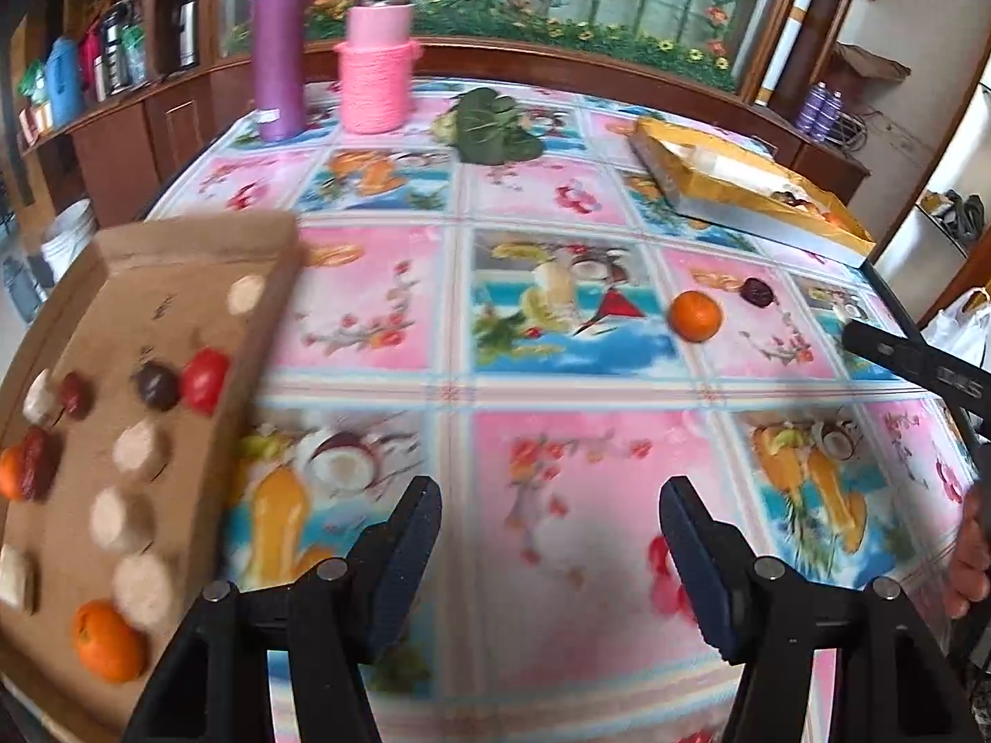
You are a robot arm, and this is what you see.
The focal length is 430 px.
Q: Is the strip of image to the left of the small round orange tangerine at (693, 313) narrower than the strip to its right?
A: No.
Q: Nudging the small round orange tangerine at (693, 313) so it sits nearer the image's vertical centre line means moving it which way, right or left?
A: Left.
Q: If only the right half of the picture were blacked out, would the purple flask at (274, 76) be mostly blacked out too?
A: No.
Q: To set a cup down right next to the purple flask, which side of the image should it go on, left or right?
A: Left.
